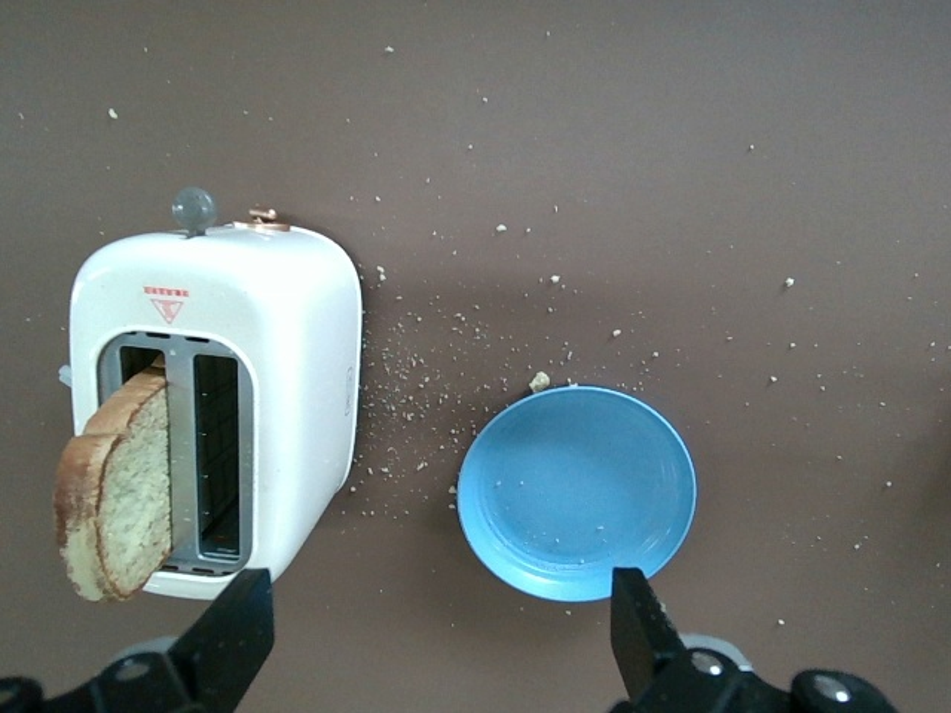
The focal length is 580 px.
Fingertips to the slice: how far?

Close to 7.8 inches.

To get my fingers lined up with the toaster, which way and how far do I move sideways?

From here, 4.4 inches left.

Test item: indicate whether the blue plate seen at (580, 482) is located left or right of the gripper.

Right, I think.

Looking down the gripper's axis, how far ahead of the tips is the blue plate?

12.7 inches from the fingertips.

Am I supposed to move up or down in my camera frame to point at the toaster?

Camera frame says up.

